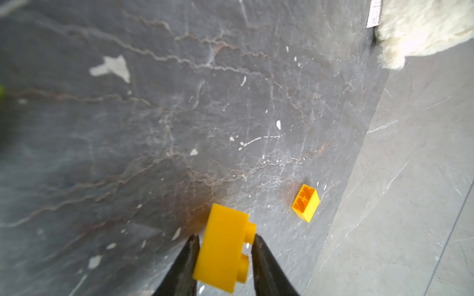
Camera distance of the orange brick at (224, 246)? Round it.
Its depth is about 3 in.
